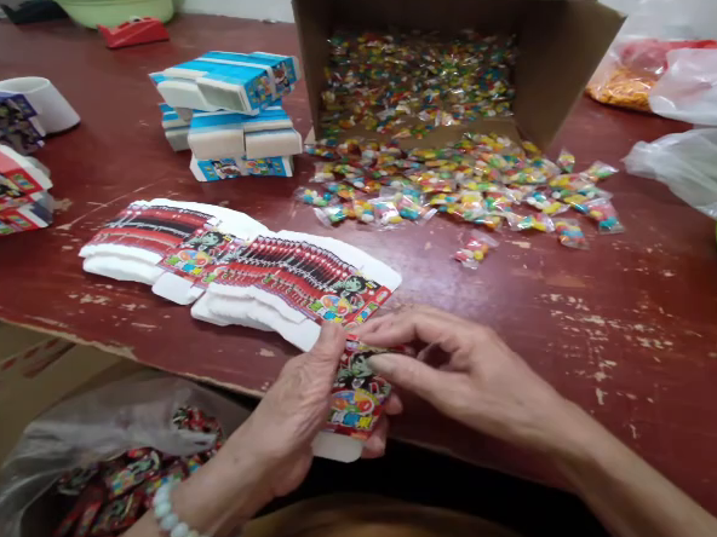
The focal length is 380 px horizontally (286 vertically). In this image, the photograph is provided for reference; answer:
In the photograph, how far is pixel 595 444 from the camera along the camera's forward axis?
229 millimetres

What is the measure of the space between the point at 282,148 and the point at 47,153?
0.431 meters

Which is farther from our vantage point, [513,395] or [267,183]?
[267,183]

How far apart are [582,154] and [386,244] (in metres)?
0.423

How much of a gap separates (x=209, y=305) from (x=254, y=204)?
202 mm

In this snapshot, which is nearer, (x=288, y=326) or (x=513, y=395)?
(x=513, y=395)

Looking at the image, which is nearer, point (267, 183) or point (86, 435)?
point (267, 183)

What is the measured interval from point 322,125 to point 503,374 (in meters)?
0.574

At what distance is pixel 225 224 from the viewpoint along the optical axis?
46.5 centimetres

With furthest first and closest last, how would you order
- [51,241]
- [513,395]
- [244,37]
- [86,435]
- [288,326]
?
1. [244,37]
2. [86,435]
3. [51,241]
4. [288,326]
5. [513,395]

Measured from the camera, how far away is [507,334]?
393mm

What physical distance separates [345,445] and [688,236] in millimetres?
503

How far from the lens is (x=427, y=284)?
43.1cm

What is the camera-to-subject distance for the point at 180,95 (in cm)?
43.9

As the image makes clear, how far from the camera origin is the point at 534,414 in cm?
23.3

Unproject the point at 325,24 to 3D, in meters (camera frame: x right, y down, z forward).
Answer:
(-0.065, -0.589, 0.597)

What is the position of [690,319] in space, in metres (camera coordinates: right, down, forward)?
(0.340, 0.069, 0.393)

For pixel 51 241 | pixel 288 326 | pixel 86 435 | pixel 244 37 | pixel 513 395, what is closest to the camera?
pixel 513 395

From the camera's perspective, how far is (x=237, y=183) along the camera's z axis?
1.824 ft

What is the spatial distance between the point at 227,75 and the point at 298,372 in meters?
0.431

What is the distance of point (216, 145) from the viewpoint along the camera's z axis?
45.4cm

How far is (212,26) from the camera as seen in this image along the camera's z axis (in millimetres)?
1016

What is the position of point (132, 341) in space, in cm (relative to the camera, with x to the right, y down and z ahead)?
(-21.7, 8.7, 42.0)
